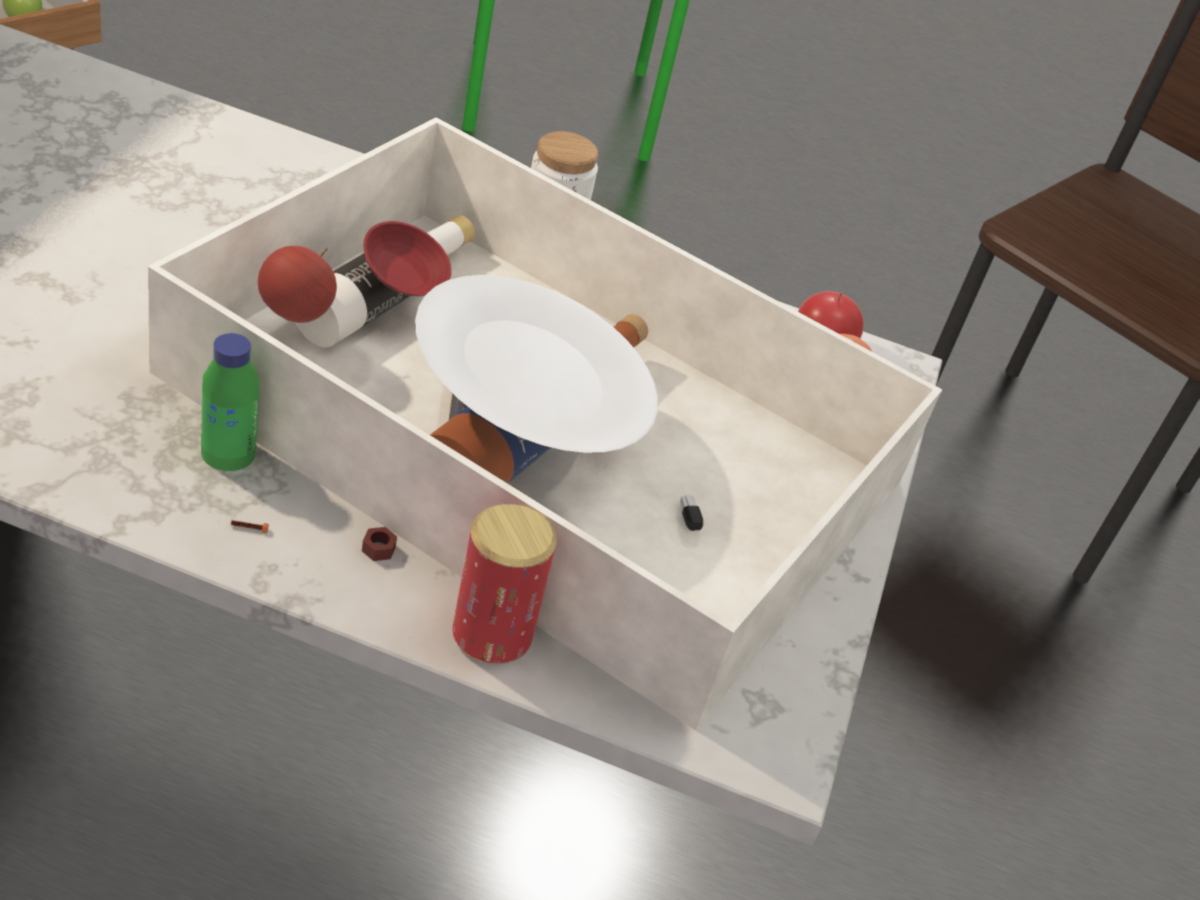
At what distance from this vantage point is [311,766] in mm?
1878

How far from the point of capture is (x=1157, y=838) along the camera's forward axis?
2058mm

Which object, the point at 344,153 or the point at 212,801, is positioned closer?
the point at 344,153

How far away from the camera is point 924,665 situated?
2.22 metres

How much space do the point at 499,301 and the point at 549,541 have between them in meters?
0.32

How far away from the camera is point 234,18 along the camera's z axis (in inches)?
128.58

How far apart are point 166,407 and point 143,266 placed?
8.36 inches

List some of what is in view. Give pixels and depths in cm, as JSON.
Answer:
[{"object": "bowl", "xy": [406, 258], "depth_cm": 145.1}, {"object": "nut", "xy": [379, 537], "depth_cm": 124.5}]

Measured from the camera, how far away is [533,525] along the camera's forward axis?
112.6cm

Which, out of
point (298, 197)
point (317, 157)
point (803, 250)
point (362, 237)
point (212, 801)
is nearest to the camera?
point (298, 197)

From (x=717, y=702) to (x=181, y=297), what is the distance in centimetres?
57.1

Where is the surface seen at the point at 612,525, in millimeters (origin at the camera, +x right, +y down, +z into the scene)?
(11, 68, 1315)

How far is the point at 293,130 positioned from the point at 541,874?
0.95 metres

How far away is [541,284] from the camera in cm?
156.5

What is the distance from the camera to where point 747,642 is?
45.76 inches

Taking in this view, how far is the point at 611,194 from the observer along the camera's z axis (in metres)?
3.03

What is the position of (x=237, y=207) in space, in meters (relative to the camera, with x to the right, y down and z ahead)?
(-0.386, -0.258, 1.566)

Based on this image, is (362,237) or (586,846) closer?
(362,237)
